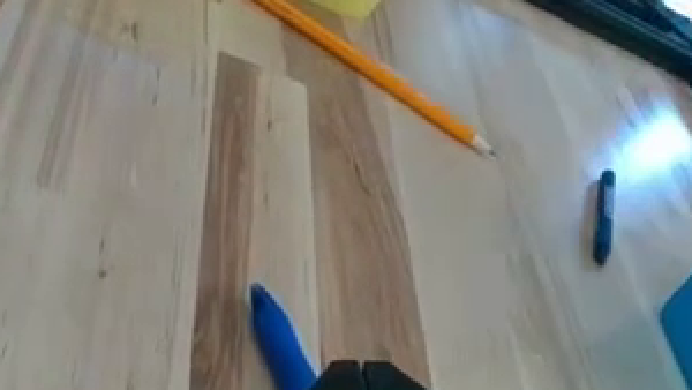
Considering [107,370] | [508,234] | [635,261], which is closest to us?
[107,370]

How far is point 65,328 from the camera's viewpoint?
0.202 m

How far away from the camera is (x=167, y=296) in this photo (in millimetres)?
228

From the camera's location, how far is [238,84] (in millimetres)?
325

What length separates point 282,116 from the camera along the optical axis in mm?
324

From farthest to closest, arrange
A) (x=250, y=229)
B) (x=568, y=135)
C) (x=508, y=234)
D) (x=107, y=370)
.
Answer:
(x=568, y=135) > (x=508, y=234) > (x=250, y=229) > (x=107, y=370)

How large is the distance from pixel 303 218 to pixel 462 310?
7.3 cm

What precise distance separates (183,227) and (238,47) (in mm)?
122

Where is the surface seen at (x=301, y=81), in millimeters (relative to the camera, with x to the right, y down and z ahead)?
(-21, -51, 350)

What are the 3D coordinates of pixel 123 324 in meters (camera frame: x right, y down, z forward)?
(-0.065, 0.038, 0.213)

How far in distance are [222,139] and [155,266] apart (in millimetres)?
76

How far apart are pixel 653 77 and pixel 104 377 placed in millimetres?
531

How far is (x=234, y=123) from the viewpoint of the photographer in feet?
0.998

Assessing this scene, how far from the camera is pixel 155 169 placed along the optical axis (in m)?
0.264

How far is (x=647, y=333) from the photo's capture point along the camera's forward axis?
350 mm

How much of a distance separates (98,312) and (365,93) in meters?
0.198

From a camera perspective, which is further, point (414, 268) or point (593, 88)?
point (593, 88)

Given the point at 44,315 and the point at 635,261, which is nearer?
the point at 44,315

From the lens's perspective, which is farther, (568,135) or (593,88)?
(593,88)

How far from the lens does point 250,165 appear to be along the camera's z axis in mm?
292

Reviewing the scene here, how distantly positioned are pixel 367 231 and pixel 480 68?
0.196m

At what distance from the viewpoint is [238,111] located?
0.312 m

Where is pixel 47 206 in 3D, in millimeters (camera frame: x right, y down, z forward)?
(-94, 4, 229)
